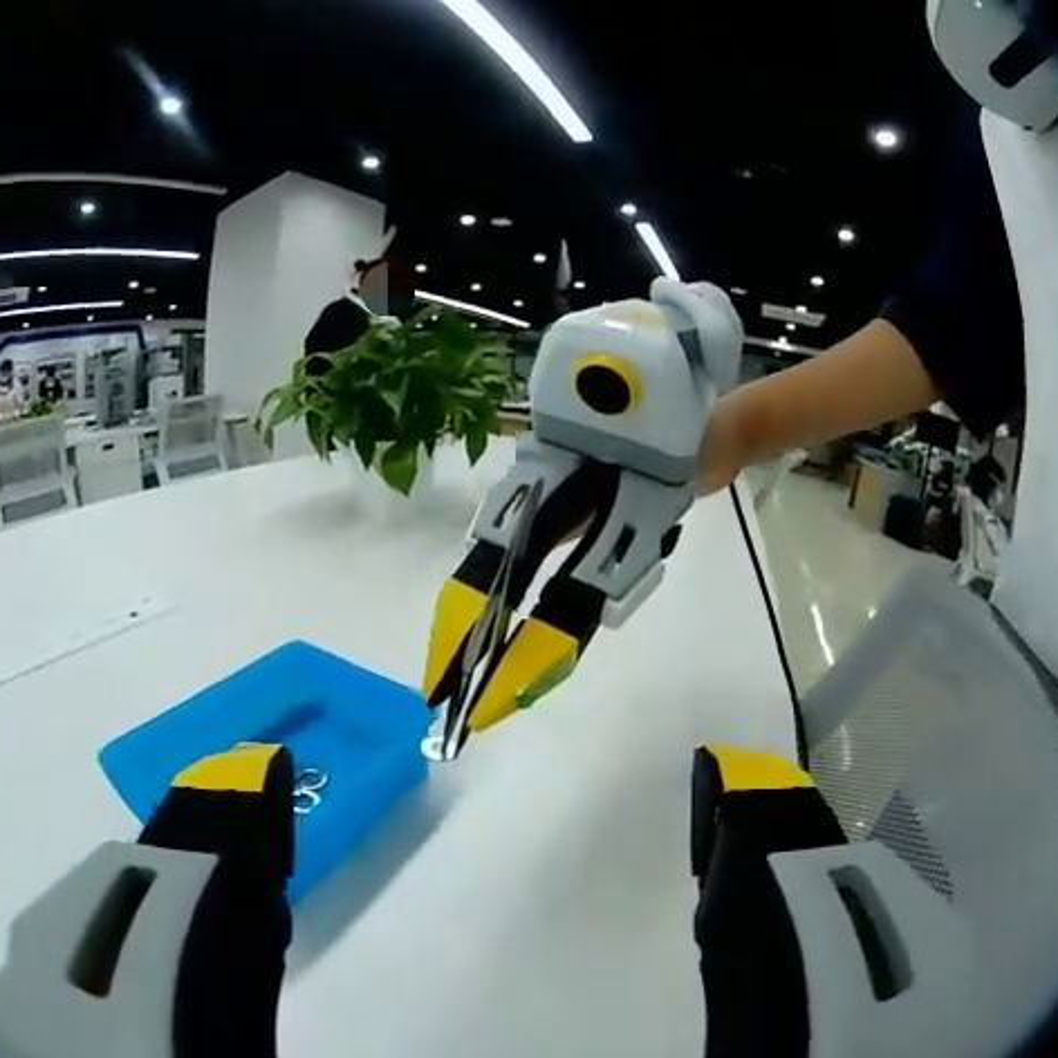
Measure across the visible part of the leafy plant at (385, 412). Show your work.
Real size: about 35.2 cm
Edges: (315, 447), (508, 351)
Size in pixels = sqrt((508 - 315)^2 + (447 - 351)^2) = 216 px
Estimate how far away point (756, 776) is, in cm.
8.2
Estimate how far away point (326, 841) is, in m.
0.180
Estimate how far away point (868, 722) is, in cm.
25.7
